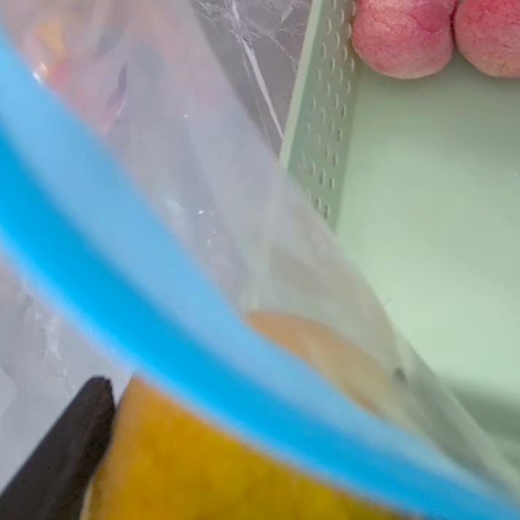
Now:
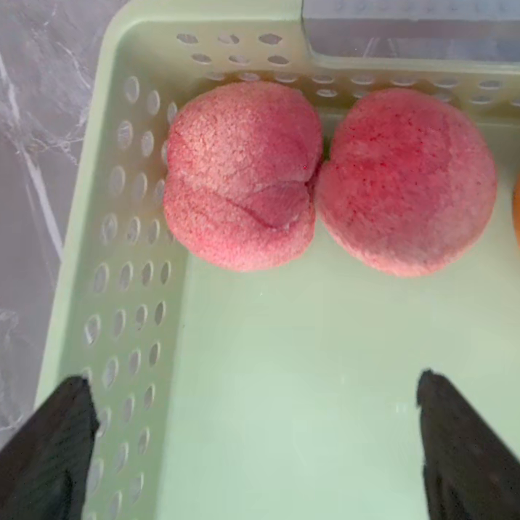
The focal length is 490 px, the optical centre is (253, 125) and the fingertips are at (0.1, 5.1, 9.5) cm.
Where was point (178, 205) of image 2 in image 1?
[366, 22]
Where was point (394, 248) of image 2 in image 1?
[508, 32]
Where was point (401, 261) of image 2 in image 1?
[512, 46]
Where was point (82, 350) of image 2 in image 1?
[308, 111]
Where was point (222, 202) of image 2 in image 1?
[396, 12]
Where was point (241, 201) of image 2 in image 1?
[409, 11]
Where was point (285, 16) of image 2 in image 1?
out of view
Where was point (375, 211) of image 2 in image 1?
[496, 5]
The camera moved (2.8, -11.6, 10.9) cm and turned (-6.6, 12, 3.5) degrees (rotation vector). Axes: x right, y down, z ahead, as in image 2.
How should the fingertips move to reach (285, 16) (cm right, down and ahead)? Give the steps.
Match in image 1: out of view, so can't triangulate
Depth ≈ 15.0 cm
Right of the camera ≈ 1.0 cm
Down from the camera ≈ -3.1 cm
From the fingertips = (right, down, depth) - fingertips = (1.0, -3.1, 15.0) - (0.1, 5.1, 9.5) = (0.9, -8.2, 5.5) cm
Between the fingers? no
